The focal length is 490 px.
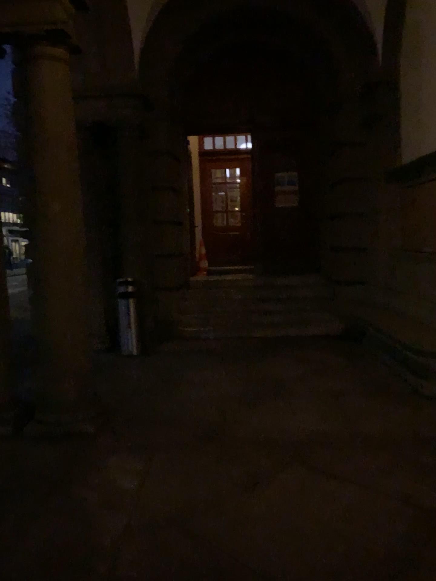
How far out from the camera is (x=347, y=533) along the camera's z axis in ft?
7.89

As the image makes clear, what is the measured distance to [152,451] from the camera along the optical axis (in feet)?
11.2

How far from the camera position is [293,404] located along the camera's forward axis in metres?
4.24

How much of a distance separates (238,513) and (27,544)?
108cm

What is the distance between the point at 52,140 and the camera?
12.1ft

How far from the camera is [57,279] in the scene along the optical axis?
3.76 metres

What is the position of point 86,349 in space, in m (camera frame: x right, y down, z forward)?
(-1.09, 0.54, 4.03)

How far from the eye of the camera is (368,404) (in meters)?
4.14

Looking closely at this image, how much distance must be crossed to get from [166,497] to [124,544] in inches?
18.0

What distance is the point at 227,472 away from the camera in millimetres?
3094

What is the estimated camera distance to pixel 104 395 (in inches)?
185

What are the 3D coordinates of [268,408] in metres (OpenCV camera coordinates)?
(0.44, 1.07, 4.17)

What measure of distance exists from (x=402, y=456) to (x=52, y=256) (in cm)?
288

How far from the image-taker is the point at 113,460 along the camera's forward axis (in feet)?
10.8

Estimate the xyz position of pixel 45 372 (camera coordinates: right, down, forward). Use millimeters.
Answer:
(-1378, 707, 3896)

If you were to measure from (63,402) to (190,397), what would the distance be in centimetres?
119

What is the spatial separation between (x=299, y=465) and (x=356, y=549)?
2.84 feet
